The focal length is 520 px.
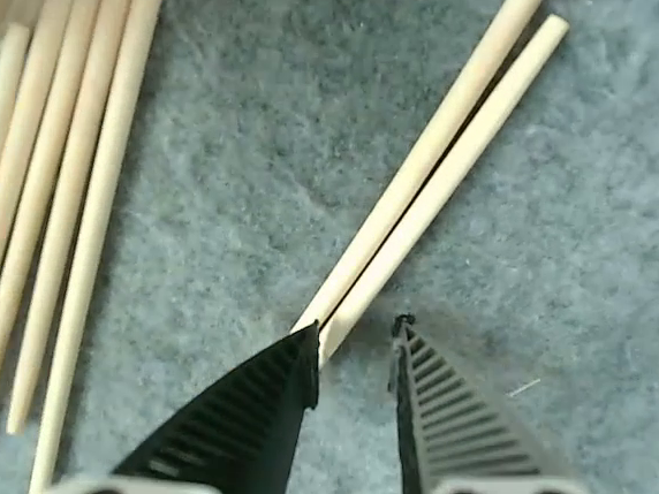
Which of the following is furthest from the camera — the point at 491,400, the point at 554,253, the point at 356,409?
the point at 356,409

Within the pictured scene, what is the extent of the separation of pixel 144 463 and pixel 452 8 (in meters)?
0.100

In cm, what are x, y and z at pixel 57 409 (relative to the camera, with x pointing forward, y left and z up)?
(15.1, 7.9, -4.7)

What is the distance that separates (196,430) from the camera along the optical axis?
9.3 cm

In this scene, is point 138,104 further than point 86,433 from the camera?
No

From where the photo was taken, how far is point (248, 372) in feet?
0.359

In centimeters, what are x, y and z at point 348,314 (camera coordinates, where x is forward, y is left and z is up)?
(12.6, -0.5, -1.7)

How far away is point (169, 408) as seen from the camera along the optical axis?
0.488 feet

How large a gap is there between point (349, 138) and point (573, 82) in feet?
0.152

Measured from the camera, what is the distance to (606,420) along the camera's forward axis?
0.125 metres

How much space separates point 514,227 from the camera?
115 millimetres

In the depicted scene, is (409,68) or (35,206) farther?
(35,206)

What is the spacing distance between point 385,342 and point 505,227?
0.041 m

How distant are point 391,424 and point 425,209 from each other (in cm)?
6.0

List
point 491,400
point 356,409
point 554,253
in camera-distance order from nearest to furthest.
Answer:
point 491,400 < point 554,253 < point 356,409

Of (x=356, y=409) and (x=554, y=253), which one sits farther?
(x=356, y=409)

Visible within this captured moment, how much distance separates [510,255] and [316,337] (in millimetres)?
49

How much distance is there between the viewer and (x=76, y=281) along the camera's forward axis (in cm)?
13.6

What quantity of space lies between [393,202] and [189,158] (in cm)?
4.9

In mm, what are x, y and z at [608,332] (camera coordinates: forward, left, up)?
(118, -64, -20)

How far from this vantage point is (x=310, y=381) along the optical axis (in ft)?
0.395

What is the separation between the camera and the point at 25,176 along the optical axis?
13.1 cm

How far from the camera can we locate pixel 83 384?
151 millimetres
